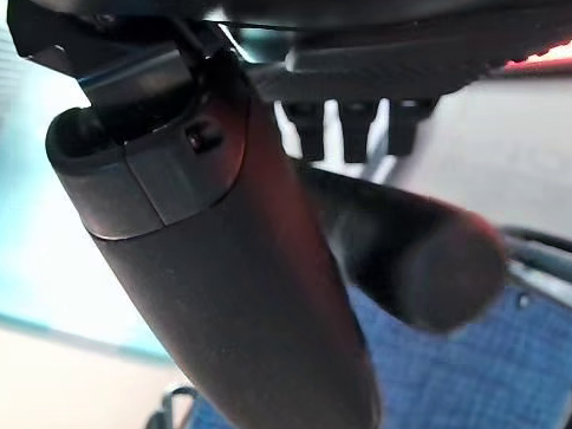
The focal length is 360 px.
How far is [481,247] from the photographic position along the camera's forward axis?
0.07 m

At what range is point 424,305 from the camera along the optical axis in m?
0.07

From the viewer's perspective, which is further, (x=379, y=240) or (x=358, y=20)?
(x=379, y=240)

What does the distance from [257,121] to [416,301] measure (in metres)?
0.05

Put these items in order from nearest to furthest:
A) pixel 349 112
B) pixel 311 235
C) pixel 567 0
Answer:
pixel 567 0 → pixel 311 235 → pixel 349 112

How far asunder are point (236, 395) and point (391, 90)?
0.234ft

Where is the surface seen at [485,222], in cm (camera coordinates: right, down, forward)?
(4.2, 0.2, 7.2)

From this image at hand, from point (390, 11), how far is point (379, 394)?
0.08 m

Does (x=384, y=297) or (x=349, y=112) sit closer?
(x=384, y=297)

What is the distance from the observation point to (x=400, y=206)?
8.0 centimetres

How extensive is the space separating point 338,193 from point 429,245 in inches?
1.44

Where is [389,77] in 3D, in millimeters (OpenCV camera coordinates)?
(20, -27, 67)

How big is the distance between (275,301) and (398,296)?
0.084 ft

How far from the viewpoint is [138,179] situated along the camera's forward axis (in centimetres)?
5.6

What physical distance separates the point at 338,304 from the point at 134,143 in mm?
48

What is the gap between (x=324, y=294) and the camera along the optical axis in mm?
70

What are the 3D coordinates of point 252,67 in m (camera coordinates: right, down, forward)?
(-0.007, -0.029, 0.069)

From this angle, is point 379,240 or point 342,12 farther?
point 379,240

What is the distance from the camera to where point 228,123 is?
0.06m

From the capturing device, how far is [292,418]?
77mm

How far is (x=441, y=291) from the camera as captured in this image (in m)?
0.07

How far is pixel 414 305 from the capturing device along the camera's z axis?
0.07 metres

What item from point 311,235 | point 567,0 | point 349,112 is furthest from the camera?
point 349,112
